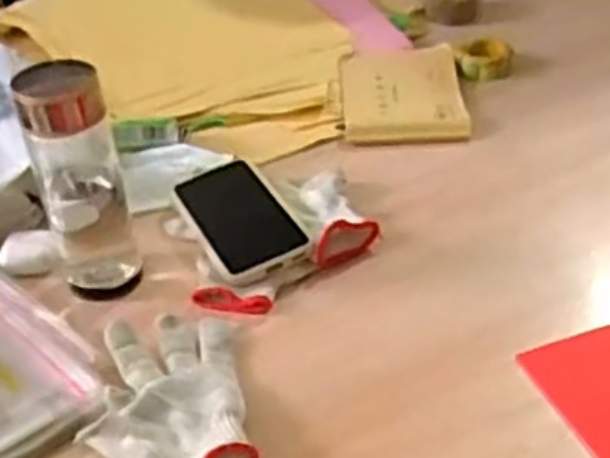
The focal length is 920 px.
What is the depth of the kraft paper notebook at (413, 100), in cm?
103.2
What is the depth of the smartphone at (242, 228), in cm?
83.2
